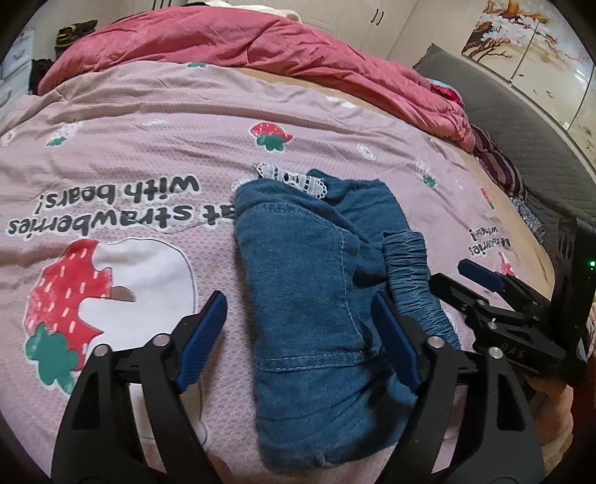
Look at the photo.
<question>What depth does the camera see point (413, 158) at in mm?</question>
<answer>~385 millimetres.</answer>
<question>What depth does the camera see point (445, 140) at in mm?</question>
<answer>~799 millimetres.</answer>
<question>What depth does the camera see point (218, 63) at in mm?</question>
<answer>~441 millimetres.</answer>
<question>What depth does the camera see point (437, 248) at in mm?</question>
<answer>~267 millimetres.</answer>
